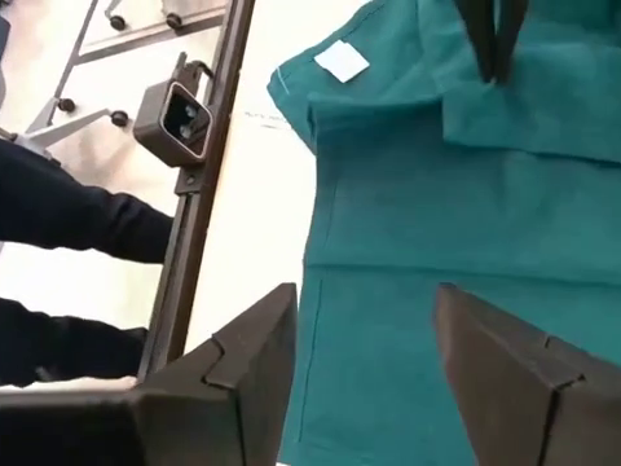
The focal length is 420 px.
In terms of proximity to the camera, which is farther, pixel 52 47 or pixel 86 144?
pixel 52 47

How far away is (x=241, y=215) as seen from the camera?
0.297 metres

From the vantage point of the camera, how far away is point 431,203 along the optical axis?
236mm

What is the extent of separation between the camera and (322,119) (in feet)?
0.871

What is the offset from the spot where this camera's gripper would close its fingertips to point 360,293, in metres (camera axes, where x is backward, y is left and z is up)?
(-0.124, -0.012, -0.015)

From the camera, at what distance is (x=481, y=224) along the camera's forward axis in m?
0.221

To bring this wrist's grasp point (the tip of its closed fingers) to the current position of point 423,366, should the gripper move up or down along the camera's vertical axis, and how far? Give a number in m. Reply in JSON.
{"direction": "down", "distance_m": 0.048}

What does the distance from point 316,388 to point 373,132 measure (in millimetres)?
156

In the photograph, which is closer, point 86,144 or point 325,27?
point 325,27

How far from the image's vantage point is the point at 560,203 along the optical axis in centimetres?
21.1

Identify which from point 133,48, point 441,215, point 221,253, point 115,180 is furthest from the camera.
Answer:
point 133,48

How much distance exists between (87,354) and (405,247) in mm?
909

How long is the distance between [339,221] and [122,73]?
211.3 centimetres

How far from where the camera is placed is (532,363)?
0.211 feet

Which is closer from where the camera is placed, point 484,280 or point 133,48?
point 484,280

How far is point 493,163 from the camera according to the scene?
0.229 m

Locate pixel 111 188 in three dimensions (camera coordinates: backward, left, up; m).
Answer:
(-1.691, 0.778, 0.176)

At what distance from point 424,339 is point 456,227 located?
2.48 inches

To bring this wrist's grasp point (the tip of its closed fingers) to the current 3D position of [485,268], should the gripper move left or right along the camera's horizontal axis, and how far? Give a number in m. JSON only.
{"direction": "right", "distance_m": 0.074}

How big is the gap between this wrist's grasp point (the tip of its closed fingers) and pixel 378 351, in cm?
11.8

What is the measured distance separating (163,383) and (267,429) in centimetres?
2.5

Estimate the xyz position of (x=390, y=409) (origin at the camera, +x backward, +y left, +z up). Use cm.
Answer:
(-20.5, -3.9, -8.7)

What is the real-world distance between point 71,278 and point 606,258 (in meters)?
1.678

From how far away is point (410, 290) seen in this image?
0.223m

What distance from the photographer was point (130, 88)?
1.938 metres

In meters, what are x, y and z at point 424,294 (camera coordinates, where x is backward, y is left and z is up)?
(-0.220, -0.061, -0.032)

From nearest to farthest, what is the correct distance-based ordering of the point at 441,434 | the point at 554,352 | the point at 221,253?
1. the point at 554,352
2. the point at 441,434
3. the point at 221,253
